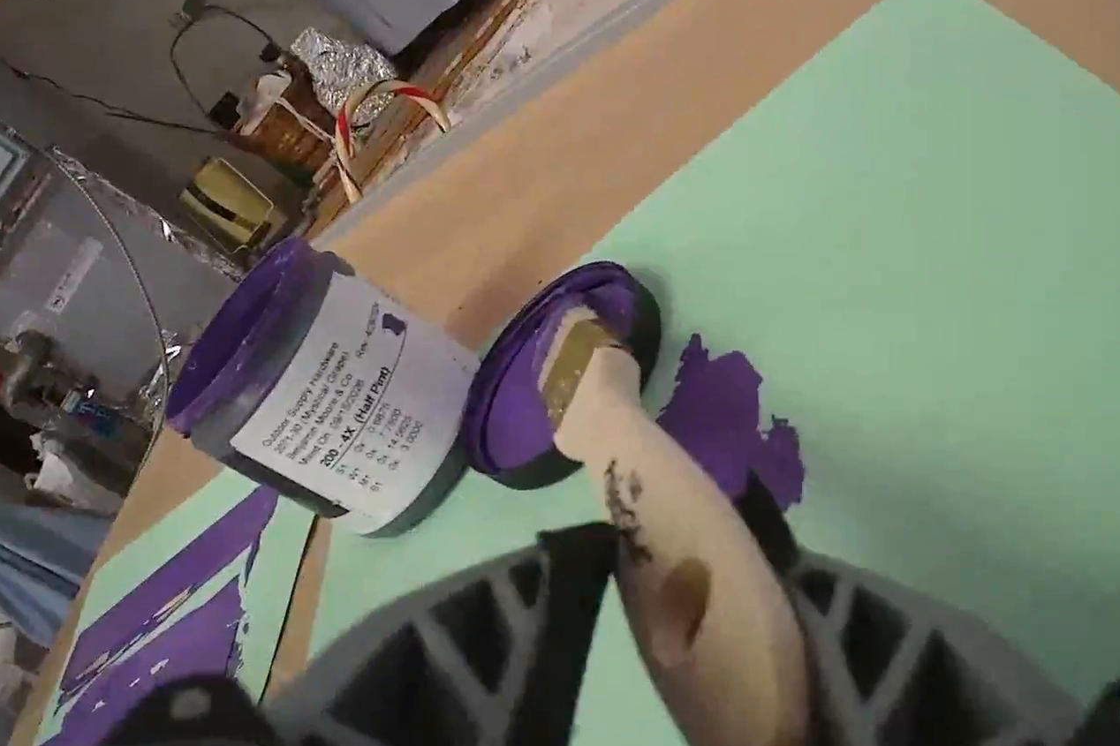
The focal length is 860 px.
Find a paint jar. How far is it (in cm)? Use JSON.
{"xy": [312, 385], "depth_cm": 23.5}
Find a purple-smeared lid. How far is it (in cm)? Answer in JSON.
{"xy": [508, 427], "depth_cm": 25.3}
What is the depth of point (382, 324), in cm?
25.6
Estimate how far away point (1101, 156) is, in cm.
16.8
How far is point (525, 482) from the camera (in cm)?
23.0
